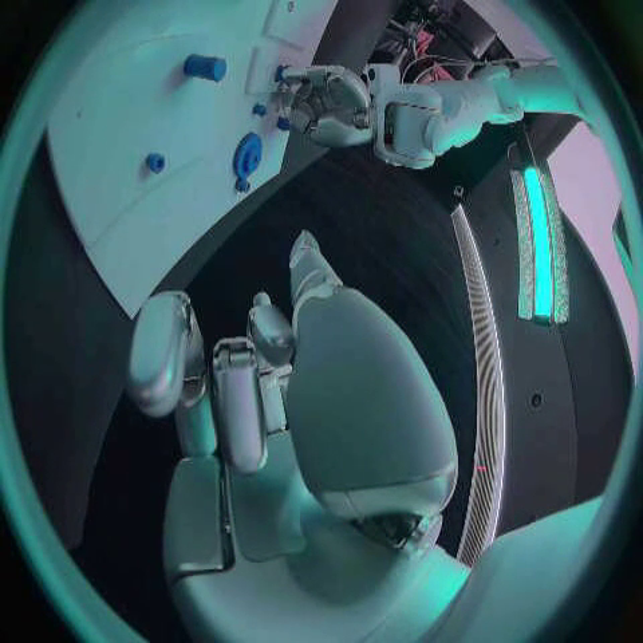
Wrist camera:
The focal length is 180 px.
What margin of depth does the spot at (320, 198) have over the spot at (164, 233)? Roughly is fine. 872 mm.
Give the depth of the spot at (273, 165) relative to the camera. Roughly is fine. 342 mm.
From this vantage point, how far off is the spot at (466, 280)? Roughly is fine. 1639 mm.
